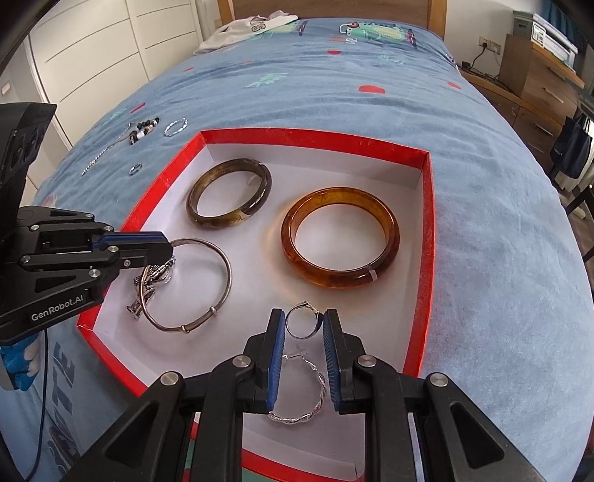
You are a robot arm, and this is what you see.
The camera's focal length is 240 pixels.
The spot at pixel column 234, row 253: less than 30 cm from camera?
Yes
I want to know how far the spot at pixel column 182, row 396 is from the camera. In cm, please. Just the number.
5.5
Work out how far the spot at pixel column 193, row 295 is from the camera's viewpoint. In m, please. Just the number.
0.147
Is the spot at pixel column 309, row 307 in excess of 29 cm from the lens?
No
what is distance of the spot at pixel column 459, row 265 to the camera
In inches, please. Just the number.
5.0
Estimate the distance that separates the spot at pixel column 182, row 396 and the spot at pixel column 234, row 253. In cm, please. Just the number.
11.3
